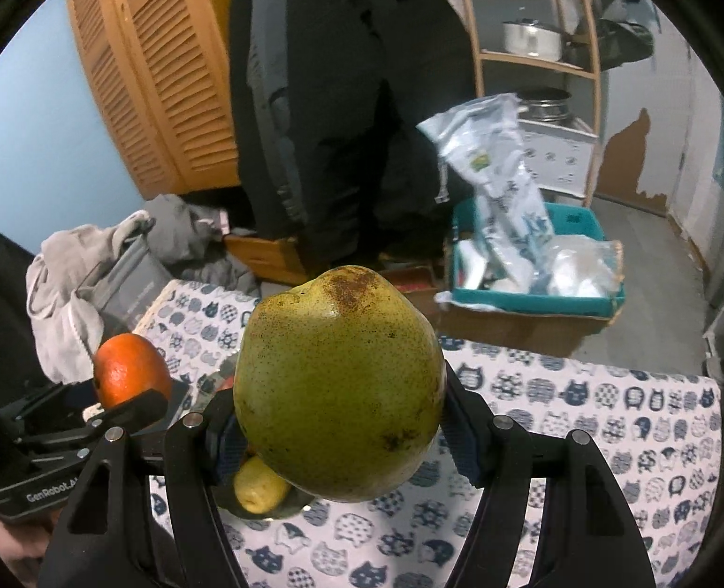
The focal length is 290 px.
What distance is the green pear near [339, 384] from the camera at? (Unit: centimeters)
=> 7.3
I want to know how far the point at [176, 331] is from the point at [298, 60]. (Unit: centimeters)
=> 55.0
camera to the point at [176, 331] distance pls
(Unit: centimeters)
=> 48.3
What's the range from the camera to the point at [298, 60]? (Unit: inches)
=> 14.2
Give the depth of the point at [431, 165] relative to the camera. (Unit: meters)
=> 0.483
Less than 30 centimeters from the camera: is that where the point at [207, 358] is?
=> No.
